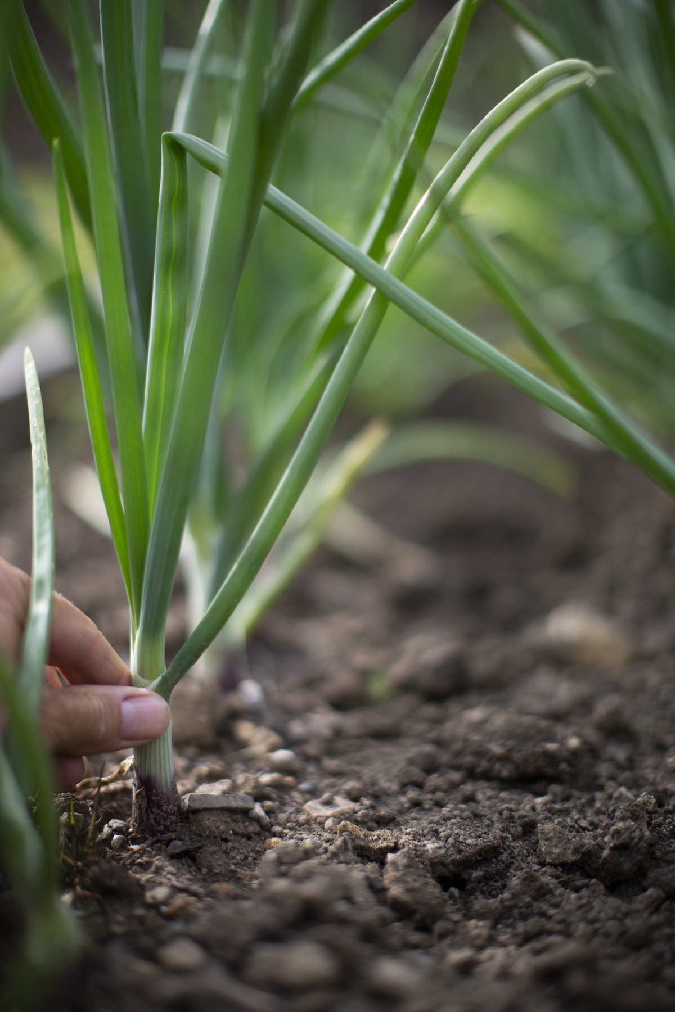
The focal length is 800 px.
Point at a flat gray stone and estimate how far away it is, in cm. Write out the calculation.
Position in the image: (219, 803)
Edge pixels: (183, 802), (254, 803)
Apparent size = √((254 - 183)² + (803 - 802)²) = 71 px
Real size ≈ 2.5 cm
Depth = focal length × real size / apparent size = 800 × 2.5 / 71 = 28.2 cm
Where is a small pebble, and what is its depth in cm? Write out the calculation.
Position in the image: (292, 966)
Edge pixels: (246, 966), (339, 966)
Apparent size = 339 - 246 = 93 px
Real size ≈ 2.4 cm
Depth = focal length × real size / apparent size = 800 × 2.4 / 93 = 20.6 cm
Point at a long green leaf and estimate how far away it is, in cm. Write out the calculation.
Position in the image: (345, 379)
Edge pixels: (168, 688), (568, 61)
Apparent size = √((568 - 168)² + (688 - 61)²) = 744 px
Real size ≈ 25.1 cm
Depth = focal length × real size / apparent size = 800 × 25.1 / 744 = 27.0 cm
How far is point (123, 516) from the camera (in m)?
0.27
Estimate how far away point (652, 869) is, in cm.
26.7
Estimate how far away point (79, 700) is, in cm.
24.6
